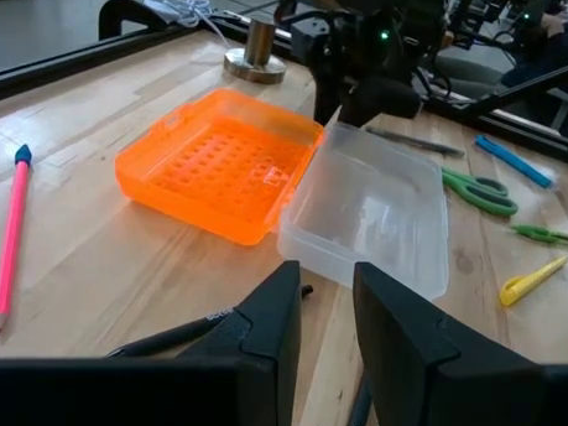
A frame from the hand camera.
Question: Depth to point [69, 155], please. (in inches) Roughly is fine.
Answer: Its depth is about 14 in.

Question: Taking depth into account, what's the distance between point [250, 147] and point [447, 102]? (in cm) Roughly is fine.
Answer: Somewhere around 43 cm.

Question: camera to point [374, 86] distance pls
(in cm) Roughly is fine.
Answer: Looks like 39 cm.

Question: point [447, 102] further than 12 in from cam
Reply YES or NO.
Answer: YES

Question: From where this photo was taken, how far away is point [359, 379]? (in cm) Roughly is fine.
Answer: Its depth is about 25 cm.

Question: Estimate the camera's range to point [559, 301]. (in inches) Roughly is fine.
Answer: It's about 14 in away.

